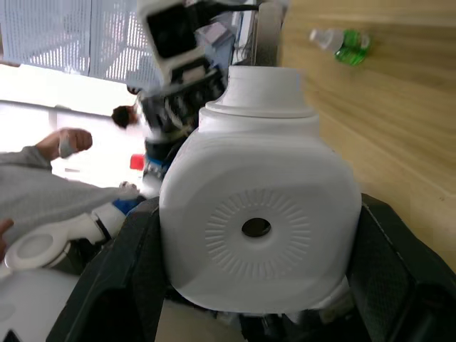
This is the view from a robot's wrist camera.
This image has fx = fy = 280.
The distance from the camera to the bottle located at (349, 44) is 36.1 centimeters.
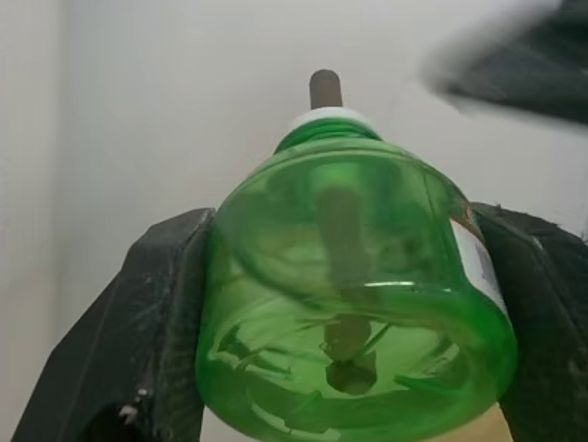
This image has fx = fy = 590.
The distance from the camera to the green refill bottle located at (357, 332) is 7.3 centimeters.
